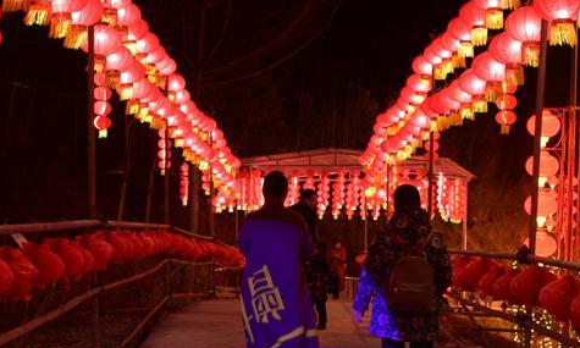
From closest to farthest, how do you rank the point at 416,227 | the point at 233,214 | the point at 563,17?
the point at 416,227 → the point at 563,17 → the point at 233,214

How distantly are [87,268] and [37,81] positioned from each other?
51.4ft

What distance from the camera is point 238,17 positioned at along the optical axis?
81.7 feet

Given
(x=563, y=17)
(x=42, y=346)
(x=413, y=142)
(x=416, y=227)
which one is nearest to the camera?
(x=416, y=227)

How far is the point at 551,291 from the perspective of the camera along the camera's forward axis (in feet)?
18.7

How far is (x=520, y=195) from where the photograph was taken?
112 ft

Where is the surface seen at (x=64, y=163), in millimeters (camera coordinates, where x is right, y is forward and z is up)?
(-5564, 22404, 282)

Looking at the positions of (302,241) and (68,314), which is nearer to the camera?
(302,241)

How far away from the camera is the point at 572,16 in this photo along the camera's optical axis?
298 inches

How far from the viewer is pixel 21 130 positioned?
815 inches

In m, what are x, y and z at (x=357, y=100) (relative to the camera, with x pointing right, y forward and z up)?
(2.69, 35.35, 2.93)

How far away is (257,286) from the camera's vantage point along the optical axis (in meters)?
5.85

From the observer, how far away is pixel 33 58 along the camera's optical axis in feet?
68.7

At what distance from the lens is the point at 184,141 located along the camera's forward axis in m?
19.0

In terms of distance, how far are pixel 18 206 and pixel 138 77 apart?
7.86 meters

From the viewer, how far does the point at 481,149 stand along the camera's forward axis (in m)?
35.1

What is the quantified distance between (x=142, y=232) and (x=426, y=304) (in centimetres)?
458

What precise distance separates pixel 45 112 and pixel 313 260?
54.0 ft

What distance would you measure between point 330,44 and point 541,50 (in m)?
31.0

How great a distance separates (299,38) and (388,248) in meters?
19.7

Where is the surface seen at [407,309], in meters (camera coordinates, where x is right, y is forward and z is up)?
(0.74, 5.59, -0.85)

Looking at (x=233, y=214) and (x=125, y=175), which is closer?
(x=125, y=175)

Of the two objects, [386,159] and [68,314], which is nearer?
[68,314]
